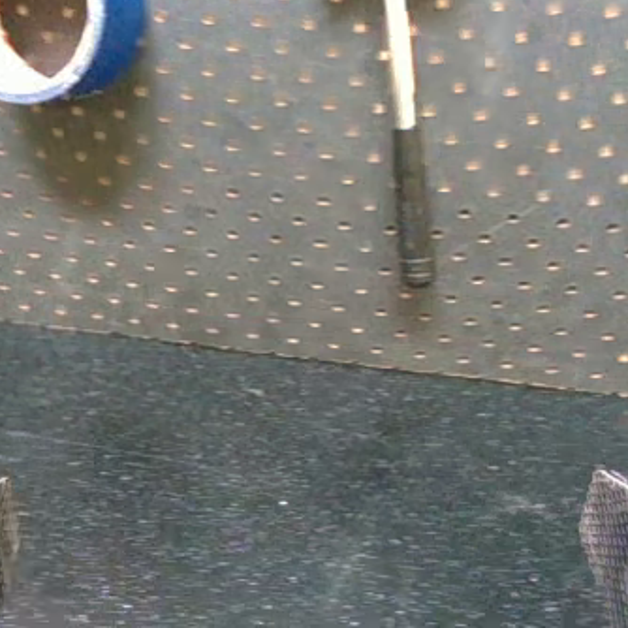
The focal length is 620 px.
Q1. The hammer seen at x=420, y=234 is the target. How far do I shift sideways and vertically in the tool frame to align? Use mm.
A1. Right by 61 millimetres, down by 58 millimetres.

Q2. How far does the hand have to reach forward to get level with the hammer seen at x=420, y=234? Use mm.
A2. Roughly 245 millimetres.

